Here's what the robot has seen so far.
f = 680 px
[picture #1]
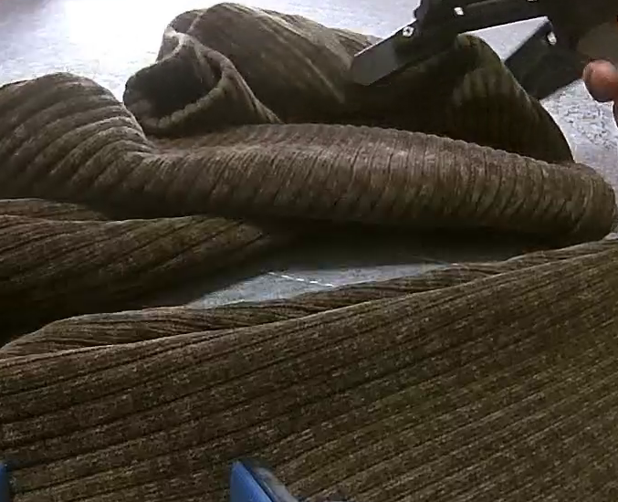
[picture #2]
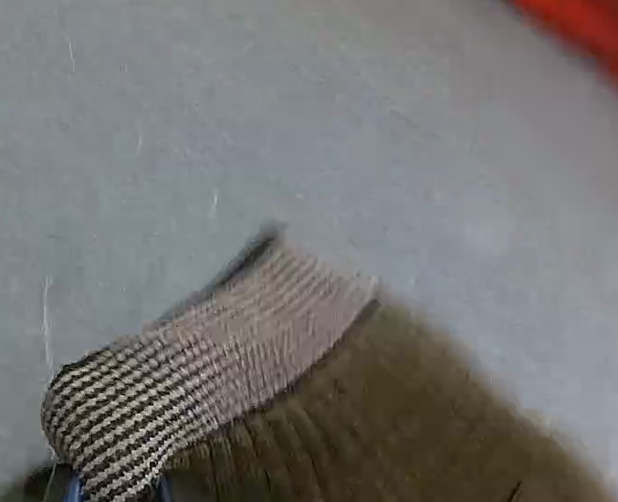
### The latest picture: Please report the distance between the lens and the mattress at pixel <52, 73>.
38.9 cm.

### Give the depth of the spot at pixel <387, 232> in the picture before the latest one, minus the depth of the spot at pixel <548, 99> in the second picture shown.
-38.0 cm.

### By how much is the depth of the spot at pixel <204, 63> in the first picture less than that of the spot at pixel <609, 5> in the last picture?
51.6 cm.

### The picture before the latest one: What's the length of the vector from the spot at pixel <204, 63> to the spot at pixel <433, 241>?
11.6 cm.

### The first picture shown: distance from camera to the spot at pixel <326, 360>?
16.9 cm.

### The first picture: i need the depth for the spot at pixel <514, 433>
17.7 cm.

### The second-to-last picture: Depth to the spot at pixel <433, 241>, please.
27.5 cm.

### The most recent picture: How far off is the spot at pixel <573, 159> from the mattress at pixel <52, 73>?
44.5 cm.

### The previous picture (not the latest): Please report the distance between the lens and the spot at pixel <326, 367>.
16.8 cm.

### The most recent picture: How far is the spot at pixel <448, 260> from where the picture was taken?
41.3 cm.

